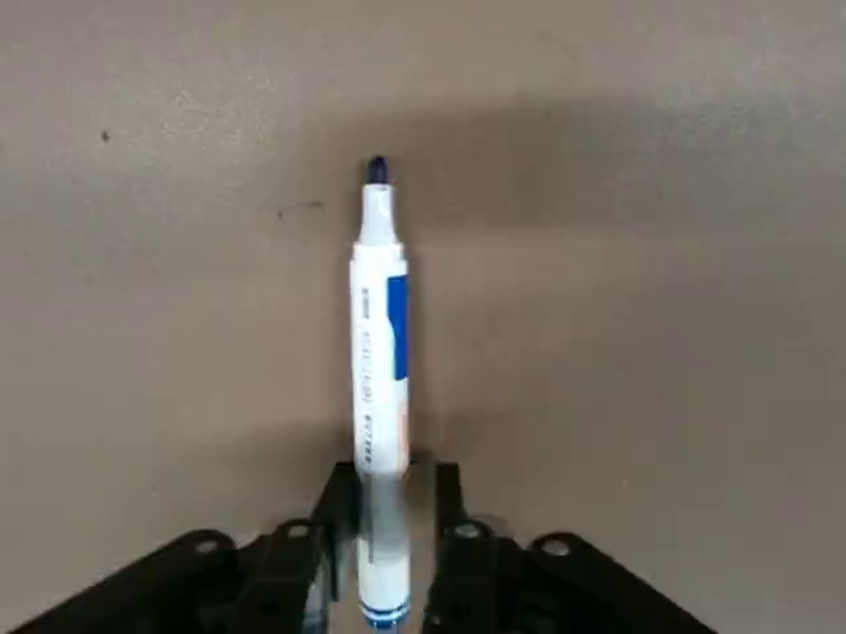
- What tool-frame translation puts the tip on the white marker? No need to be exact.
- left: 3 millimetres, up: 37 millimetres, back: 18 millimetres
